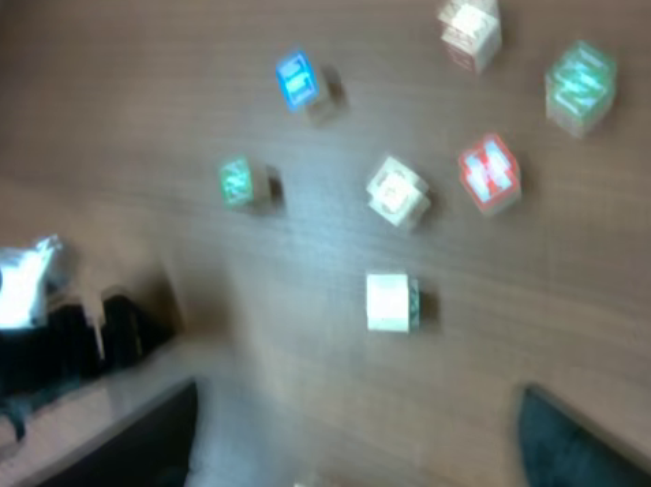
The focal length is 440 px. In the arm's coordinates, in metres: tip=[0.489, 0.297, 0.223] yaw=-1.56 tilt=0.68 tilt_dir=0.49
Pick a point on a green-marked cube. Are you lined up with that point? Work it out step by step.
Green-marked cube: pixel (579, 78)
Going straight down, the gripper lands at: (476, 339)
Gap right in the image ≈ 0.074 m
Gap up in the image ≈ 0.164 m
Image right, in the arm's axes = (cos(yaw), sin(yaw)) = (cos(-1.56), sin(-1.56)) = (0.011, -1.000)
Image up, in the arm's axes = (-sin(yaw), cos(yaw)) = (1.000, 0.011)
Move = gap right × image right + gap up × image up = 0.074 × (0.011, -1.000) + 0.164 × (1.000, 0.011) = (0.165, -0.072) m
Target = tip + move = (0.489, 0.297) + (0.165, -0.072) = (0.654, 0.225) m
Distance to move = √(0.165² + (-0.072)²) = 0.180 m
Lined up (within 0.02 m)? 0.180 ≥ 0.02, so no
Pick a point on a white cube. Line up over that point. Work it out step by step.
White cube: pixel (392, 288)
Going straight down, the gripper lands at: (476, 339)
Gap right in the image ≈ -0.053 m
Gap up in the image ≈ 0.035 m
Image right, in the arm's axes = (cos(yaw), sin(yaw)) = (cos(-1.56), sin(-1.56)) = (0.011, -1.000)
Image up, in the arm's axes = (-sin(yaw), cos(yaw)) = (1.000, 0.011)
Move = gap right × image right + gap up × image up = -0.053 × (0.011, -1.000) + 0.035 × (1.000, 0.011) = (0.034, 0.053) m
Target = tip + move = (0.489, 0.297) + (0.034, 0.053) = (0.523, 0.350) m
Distance to move = √(0.034² + 0.053²) = 0.063 m
Already lined up (within 0.02 m)? 0.063 ≥ 0.02, so no
